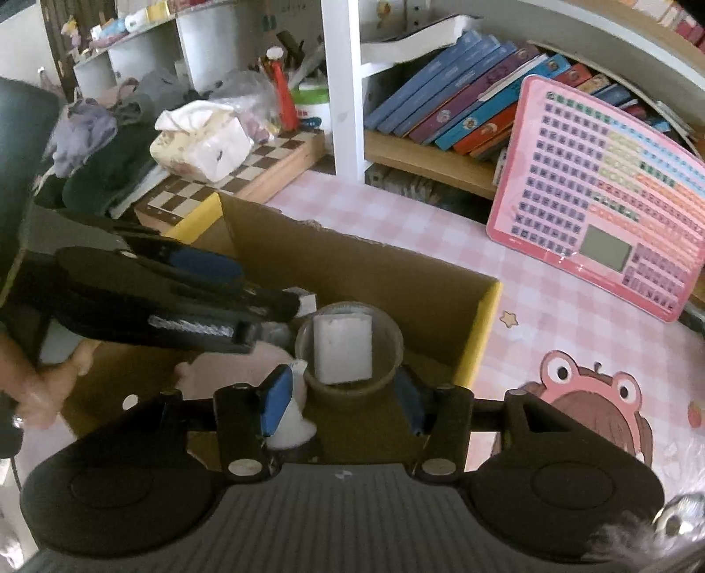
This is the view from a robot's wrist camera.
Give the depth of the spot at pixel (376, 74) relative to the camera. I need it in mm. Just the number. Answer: 408
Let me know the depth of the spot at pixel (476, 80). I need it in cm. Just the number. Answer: 34.3
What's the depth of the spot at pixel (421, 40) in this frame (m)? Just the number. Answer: 0.304
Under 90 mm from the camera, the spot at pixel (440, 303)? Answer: no
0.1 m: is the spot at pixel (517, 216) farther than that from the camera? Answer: yes
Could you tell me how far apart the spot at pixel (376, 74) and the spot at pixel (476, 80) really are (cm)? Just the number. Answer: 14.8
